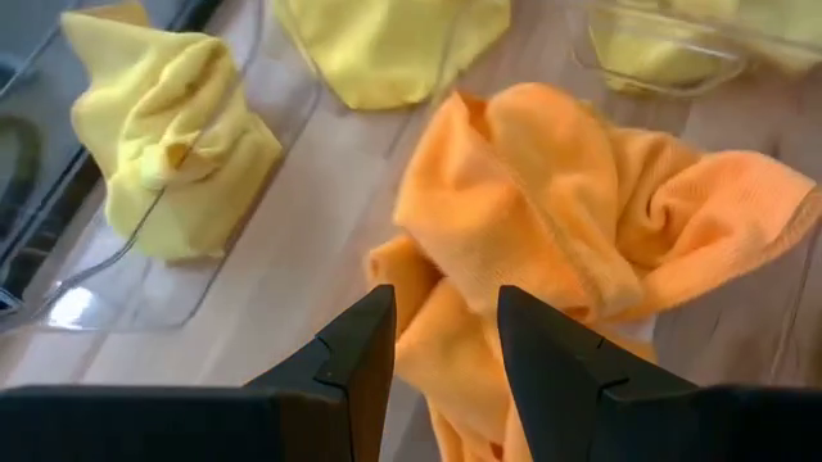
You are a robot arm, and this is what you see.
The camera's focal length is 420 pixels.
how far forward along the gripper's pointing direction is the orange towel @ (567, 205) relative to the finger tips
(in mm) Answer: 69 mm.
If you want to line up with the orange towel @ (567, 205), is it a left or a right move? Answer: Right.
